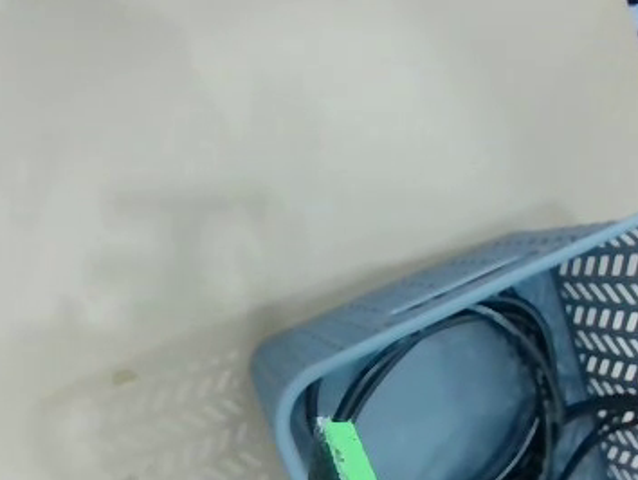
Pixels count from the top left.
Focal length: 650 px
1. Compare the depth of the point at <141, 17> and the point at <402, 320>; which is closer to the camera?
point at <402, 320>
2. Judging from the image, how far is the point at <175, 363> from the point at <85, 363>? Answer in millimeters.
50
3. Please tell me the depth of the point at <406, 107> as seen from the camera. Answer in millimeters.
367
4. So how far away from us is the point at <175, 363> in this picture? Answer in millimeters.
345
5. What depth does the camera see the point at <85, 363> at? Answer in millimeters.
336
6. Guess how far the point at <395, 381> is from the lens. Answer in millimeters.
374
